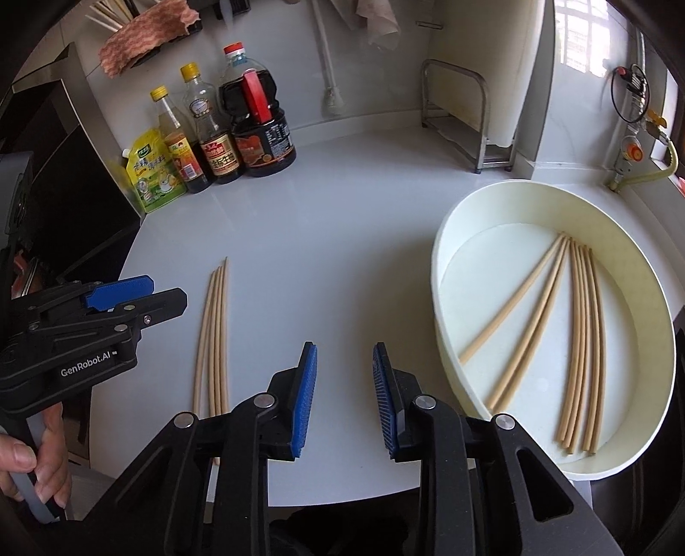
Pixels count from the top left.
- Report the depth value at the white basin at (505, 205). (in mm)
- 241mm.
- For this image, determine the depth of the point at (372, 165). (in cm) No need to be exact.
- 40cm.
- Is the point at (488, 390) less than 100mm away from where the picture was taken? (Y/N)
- N.
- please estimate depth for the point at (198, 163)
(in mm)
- 413mm.
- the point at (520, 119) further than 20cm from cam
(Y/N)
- Y.
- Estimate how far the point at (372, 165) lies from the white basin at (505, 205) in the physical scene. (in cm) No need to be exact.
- 24cm.
